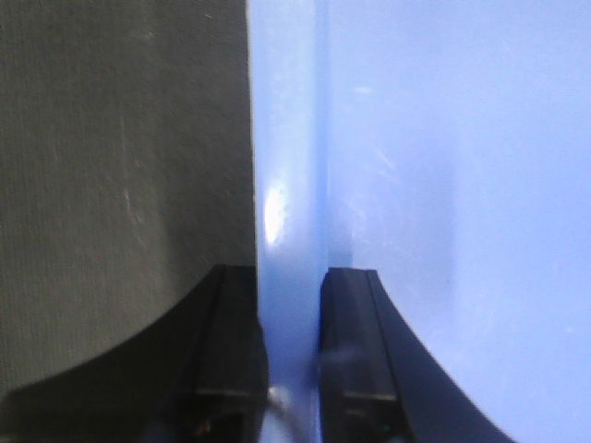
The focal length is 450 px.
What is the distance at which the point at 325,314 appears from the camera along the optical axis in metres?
0.094

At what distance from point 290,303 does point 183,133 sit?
0.139 meters

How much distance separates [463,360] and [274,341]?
9.5 centimetres

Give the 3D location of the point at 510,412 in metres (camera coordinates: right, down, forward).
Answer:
(0.078, 0.073, 0.159)

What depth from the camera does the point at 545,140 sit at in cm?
15.0

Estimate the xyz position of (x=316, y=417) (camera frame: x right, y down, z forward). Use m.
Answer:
(0.007, 0.048, 0.101)

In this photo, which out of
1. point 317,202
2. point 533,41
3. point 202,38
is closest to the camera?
point 317,202

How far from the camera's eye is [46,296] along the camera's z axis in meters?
0.225

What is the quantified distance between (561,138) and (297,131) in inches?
3.94

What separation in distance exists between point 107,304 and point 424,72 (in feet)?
0.585

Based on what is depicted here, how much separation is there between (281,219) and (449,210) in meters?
0.081

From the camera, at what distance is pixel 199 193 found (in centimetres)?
21.2

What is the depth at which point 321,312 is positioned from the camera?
0.097 metres

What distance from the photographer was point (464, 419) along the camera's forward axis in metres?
0.061

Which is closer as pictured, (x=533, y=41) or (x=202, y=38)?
(x=533, y=41)

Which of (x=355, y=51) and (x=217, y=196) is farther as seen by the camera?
(x=217, y=196)

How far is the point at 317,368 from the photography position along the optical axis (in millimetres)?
97

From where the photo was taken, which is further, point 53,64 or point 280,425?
point 53,64

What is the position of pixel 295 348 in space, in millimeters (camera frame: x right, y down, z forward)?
(2, 32, 98)

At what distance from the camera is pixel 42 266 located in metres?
0.224

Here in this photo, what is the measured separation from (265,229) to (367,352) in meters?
0.034

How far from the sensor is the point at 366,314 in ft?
0.291

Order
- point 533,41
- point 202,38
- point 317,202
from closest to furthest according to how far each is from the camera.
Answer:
1. point 317,202
2. point 533,41
3. point 202,38
